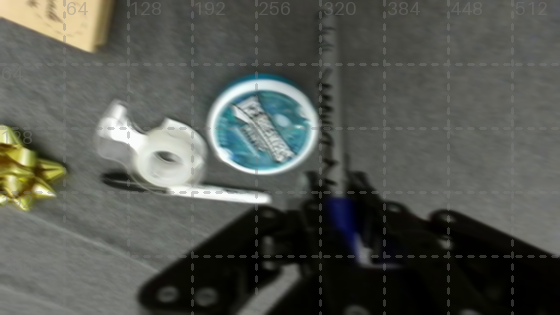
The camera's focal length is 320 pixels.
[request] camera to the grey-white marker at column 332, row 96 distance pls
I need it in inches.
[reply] 6.6 inches
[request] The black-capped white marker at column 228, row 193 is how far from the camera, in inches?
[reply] 11.0 inches
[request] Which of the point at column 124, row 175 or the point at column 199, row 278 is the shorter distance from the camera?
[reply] the point at column 199, row 278
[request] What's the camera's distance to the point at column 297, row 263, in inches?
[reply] 4.9 inches
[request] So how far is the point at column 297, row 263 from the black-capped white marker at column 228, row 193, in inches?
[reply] 6.4 inches
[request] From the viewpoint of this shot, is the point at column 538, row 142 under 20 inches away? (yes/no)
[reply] yes
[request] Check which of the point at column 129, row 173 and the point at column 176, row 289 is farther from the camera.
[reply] the point at column 129, row 173
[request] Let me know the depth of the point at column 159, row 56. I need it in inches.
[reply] 8.4 inches
